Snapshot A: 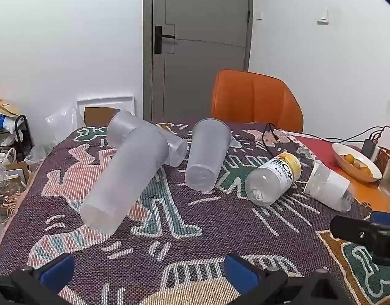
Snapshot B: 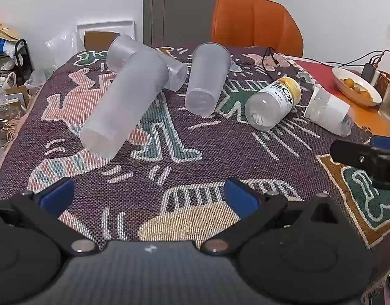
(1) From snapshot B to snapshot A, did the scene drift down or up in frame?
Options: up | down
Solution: down
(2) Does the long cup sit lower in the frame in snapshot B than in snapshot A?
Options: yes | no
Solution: no
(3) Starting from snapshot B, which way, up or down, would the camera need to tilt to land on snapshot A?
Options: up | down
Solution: up
